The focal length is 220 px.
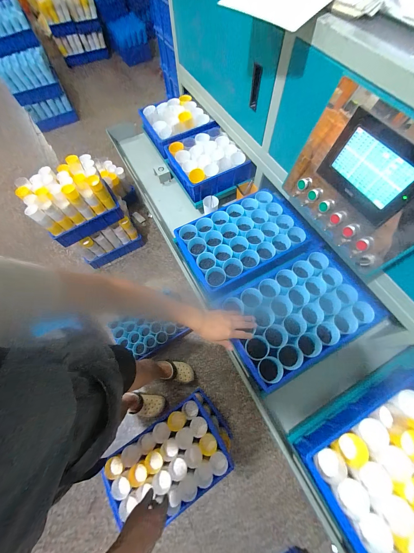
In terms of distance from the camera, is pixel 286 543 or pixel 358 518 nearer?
pixel 358 518

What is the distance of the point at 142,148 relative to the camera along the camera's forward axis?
1.274 m

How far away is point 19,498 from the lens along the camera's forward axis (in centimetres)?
22.9

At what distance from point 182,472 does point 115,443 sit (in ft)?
1.738

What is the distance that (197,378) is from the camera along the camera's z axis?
1203mm

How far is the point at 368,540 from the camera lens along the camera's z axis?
45.0 centimetres

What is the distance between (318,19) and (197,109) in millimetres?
646

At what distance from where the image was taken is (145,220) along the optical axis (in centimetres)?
166.6

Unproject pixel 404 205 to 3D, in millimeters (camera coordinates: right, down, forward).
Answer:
(392, -141, 431)

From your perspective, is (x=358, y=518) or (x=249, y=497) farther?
(x=249, y=497)

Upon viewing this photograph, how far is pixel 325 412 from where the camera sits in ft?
1.999

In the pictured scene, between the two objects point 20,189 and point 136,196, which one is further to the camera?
point 136,196

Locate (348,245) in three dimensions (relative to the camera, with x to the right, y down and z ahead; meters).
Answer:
(0.364, -0.079, 0.556)

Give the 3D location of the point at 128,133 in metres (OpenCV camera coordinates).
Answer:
(-0.454, -0.821, 1.248)

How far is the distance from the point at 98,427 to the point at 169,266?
1.110 meters

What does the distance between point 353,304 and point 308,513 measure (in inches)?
39.31

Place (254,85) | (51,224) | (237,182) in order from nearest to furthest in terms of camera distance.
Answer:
(254,85)
(237,182)
(51,224)

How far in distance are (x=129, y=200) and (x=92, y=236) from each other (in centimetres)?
53.7

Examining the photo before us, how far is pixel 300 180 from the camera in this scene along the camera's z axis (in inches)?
22.99

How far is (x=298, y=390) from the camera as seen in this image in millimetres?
790

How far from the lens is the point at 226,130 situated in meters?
0.914

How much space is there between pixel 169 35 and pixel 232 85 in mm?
729

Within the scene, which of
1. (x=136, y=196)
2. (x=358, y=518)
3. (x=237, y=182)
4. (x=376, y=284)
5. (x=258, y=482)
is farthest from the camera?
(x=136, y=196)
